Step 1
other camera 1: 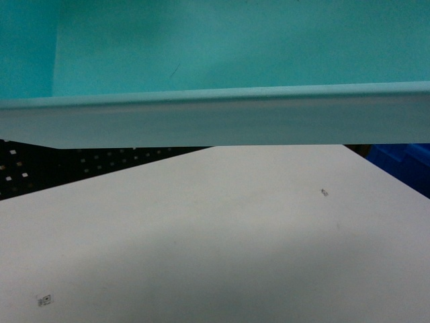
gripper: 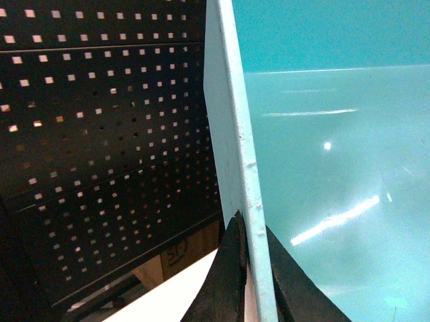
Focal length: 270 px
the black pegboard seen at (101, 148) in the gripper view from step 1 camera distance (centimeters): 56.4
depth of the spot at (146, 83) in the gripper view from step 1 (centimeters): 56.5
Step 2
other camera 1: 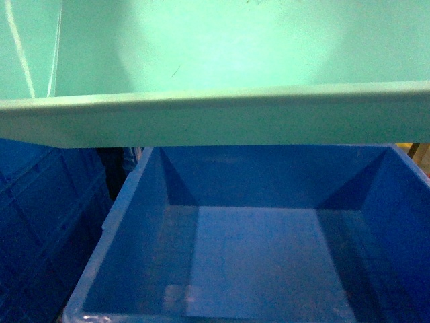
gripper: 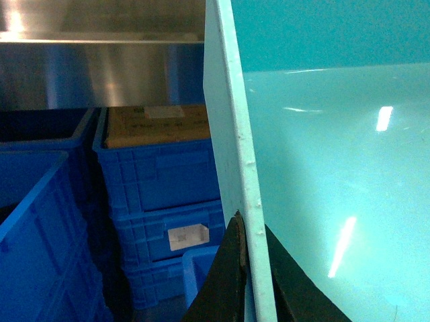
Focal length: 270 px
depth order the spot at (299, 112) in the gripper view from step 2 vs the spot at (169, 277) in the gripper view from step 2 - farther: spot at (169, 277) in the gripper view from step 2
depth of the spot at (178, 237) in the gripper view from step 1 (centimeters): 78.8
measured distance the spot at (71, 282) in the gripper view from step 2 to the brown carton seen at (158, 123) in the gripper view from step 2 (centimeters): 38.5
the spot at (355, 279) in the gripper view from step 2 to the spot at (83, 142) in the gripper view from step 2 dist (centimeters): 57.6
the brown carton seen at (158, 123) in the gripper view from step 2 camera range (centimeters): 66.8
